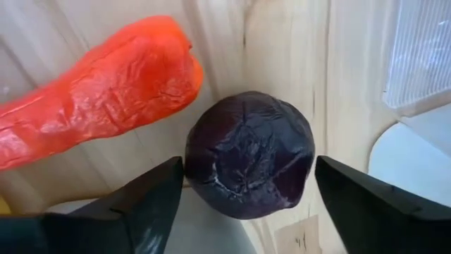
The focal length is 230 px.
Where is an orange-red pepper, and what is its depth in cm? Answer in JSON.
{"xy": [91, 92], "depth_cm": 8.2}
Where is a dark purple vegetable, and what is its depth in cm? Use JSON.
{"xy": [251, 153], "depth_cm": 9.3}
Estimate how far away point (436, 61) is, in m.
0.158
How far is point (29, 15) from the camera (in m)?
0.092
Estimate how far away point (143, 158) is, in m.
0.135
